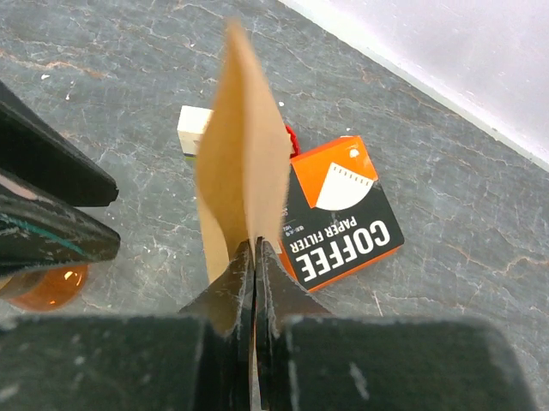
How far apart are the surface at x=105, y=250 and the surface at x=113, y=236 in real space, point to point in centimeters? Tell me briefly.
~0.6 centimeters

Given the surface at x=11, y=31 and the surface at x=113, y=236, return the one farther from the camera. Answer in a sentence.
That would be the surface at x=11, y=31.

Can you measure the surface at x=373, y=323 to the surface at x=59, y=320 in centimeters? Tell me briefly.
Looks like 2.9 centimeters.

I want to know how far the surface at x=365, y=300 is from the camera. Answer in centimeters. Answer in a sentence.
Its depth is about 44.4 centimeters.

